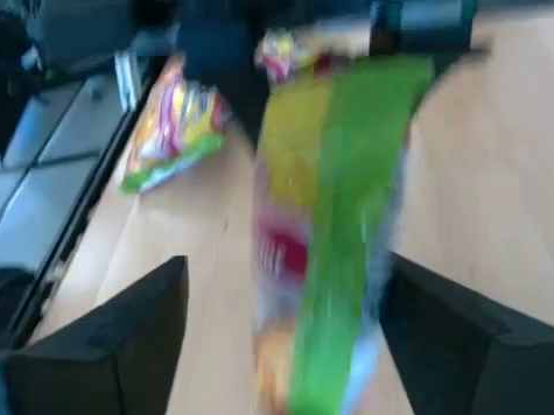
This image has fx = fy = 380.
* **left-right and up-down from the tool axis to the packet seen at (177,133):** left by 59mm and up by 6mm
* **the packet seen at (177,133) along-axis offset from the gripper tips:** 207mm
